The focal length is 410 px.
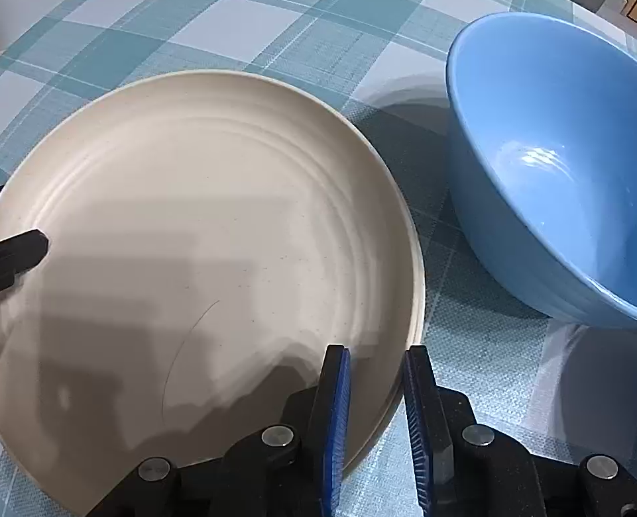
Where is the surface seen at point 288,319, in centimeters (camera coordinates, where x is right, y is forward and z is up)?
(-1.2, 16.1, -2.4)

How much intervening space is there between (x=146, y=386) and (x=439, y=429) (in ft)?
0.432

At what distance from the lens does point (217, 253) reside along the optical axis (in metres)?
0.172

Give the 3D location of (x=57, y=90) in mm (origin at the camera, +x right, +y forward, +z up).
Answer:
(-223, 265, 136)

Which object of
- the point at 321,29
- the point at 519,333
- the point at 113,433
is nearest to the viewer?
the point at 113,433

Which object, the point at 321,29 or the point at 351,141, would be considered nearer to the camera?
the point at 351,141

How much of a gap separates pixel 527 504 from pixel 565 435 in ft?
0.534

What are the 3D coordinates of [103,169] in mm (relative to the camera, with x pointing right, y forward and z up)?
(-110, 182, 44)

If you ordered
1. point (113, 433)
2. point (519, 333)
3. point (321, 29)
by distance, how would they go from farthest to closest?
point (321, 29)
point (519, 333)
point (113, 433)

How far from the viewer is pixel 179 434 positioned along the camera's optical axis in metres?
0.150

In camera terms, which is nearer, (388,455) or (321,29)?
(388,455)

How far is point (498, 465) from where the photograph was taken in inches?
2.43

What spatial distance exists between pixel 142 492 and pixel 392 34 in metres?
0.333

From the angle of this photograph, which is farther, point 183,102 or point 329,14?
point 329,14

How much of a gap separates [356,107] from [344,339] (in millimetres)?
167

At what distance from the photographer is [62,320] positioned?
0.548 feet

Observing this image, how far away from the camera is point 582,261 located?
0.201 m

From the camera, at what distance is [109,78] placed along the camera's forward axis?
26.8 cm

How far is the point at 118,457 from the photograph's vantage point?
5.73 inches

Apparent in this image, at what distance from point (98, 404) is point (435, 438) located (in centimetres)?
15.2

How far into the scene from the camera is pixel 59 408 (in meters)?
0.153

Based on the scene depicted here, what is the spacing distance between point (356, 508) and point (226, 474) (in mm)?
116

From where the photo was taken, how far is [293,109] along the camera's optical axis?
17.0 cm
